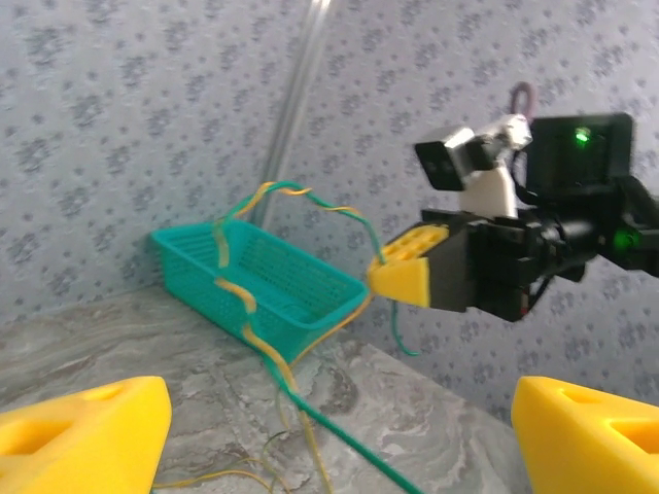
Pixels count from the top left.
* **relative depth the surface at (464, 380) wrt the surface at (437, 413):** 13 cm
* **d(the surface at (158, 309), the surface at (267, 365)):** 21 cm
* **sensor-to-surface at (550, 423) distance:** 8 cm
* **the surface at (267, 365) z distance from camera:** 64 cm
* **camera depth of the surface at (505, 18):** 69 cm
